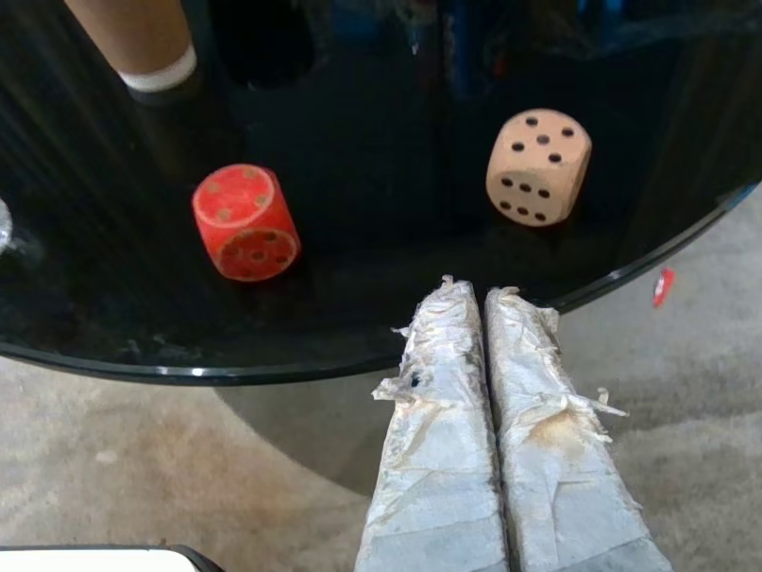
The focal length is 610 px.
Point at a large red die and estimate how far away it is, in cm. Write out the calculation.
Pixel: (242, 214)
Opposite edges: (225, 166), (265, 279)
Size in the image = √((265 − 225)² + (279 − 166)²) = 120 px
Physical size ≈ 6.7 cm
Depth = focal length × physical size ÷ size in the image = 610 × 6.7 ÷ 120 = 34.1 cm
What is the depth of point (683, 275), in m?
0.850
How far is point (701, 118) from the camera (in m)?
0.416
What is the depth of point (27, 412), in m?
0.821
